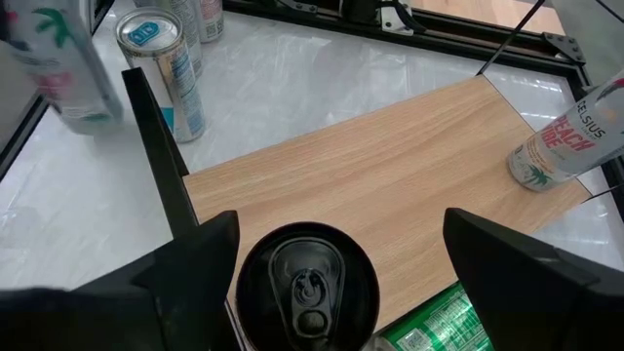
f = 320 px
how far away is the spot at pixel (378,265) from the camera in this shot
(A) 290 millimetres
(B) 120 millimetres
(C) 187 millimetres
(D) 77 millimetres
A
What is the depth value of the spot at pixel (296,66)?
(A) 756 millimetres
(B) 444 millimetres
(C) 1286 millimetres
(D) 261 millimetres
B
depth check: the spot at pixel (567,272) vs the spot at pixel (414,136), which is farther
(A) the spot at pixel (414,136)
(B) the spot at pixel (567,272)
A
